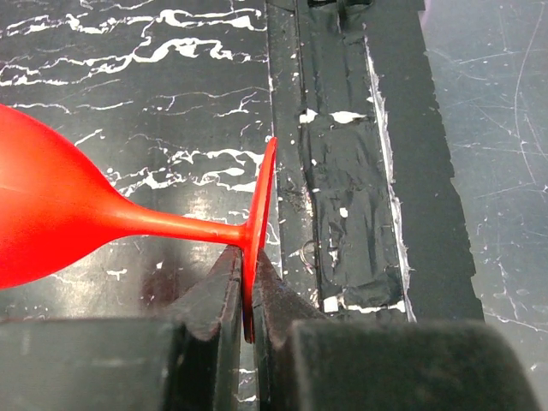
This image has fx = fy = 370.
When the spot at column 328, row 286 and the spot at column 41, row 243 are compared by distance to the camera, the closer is the spot at column 41, row 243.
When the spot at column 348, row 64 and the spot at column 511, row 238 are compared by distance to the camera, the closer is the spot at column 511, row 238.
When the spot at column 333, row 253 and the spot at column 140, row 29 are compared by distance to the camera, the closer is the spot at column 333, row 253.
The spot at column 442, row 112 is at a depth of 33.6 cm.
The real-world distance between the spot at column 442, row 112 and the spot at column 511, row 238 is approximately 12.0 cm.
